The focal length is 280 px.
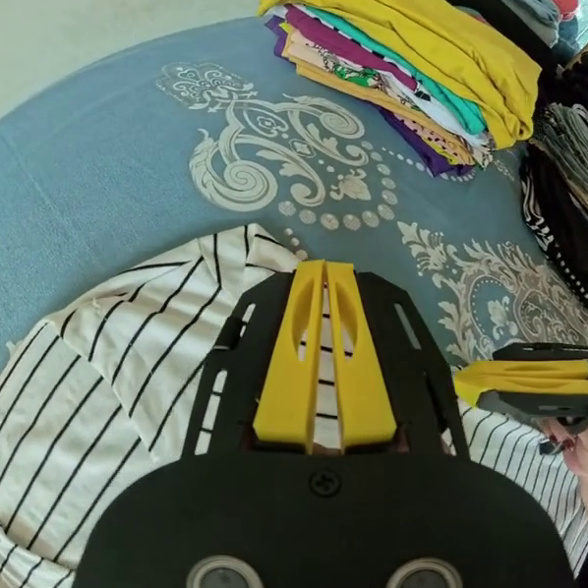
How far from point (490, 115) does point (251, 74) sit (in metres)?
0.495

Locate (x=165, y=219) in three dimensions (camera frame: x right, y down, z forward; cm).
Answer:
(-17.3, -9.6, 34.3)

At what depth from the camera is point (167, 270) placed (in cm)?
30.4

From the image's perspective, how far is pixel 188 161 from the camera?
0.380 m

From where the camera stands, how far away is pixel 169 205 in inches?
13.79

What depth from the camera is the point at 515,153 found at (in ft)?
2.328

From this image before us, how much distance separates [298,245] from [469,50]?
0.449 metres

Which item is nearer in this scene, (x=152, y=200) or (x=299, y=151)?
(x=152, y=200)

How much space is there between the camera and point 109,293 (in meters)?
0.282

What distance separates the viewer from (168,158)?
37.3 cm

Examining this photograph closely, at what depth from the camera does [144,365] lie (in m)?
0.275

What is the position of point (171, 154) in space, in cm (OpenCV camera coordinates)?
(-19.5, -21.1, 37.6)

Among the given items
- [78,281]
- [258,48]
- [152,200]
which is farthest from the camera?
[258,48]

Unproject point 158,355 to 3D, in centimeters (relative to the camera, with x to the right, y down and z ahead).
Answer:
(-14.8, 6.7, 28.1)

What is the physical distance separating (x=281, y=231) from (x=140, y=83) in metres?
0.449

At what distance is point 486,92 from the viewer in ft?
0.986

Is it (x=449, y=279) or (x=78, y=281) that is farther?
(x=449, y=279)

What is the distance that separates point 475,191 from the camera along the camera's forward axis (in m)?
0.541

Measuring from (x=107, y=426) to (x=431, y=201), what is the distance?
2.040 feet

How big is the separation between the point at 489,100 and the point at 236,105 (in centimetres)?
45.0

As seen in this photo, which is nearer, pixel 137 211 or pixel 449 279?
pixel 137 211

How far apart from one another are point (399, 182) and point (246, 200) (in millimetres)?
297

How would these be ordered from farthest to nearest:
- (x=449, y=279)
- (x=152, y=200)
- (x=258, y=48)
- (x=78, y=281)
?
1. (x=258, y=48)
2. (x=449, y=279)
3. (x=152, y=200)
4. (x=78, y=281)
